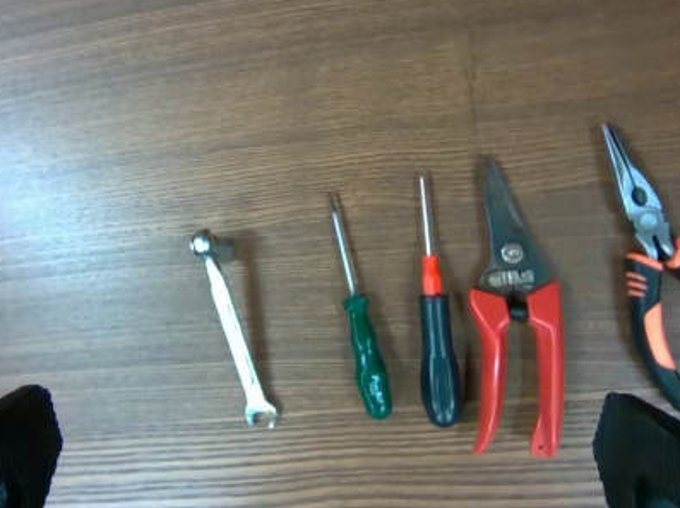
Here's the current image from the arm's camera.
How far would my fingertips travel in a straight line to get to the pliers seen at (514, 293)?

9.8 in

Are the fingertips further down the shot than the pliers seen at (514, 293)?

Yes

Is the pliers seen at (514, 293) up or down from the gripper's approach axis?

Down

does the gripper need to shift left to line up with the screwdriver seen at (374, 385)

No

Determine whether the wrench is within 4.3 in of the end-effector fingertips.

No

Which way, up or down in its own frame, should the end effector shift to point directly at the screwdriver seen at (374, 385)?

Down

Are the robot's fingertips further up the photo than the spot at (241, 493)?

Yes

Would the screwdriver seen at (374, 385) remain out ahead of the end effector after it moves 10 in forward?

No

